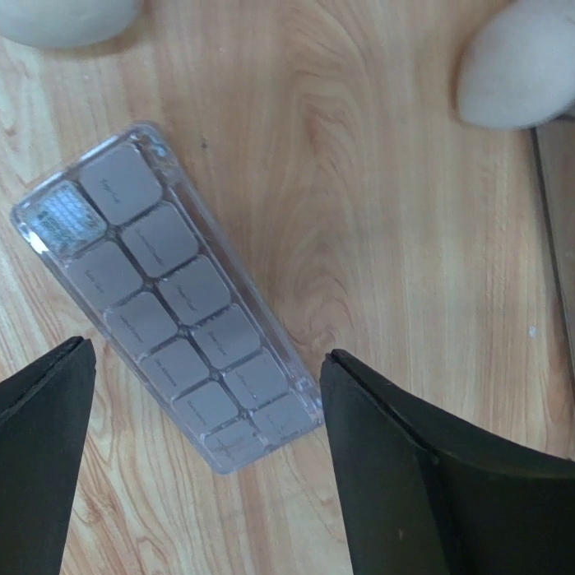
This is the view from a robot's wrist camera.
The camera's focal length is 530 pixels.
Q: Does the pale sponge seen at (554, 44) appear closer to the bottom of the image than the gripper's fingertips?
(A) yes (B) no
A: (B) no
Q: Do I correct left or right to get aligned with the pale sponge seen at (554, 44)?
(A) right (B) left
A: (A) right
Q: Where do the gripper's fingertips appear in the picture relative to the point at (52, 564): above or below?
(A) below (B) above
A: (B) above
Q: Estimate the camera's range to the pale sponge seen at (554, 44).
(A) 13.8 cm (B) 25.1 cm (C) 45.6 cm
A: (A) 13.8 cm
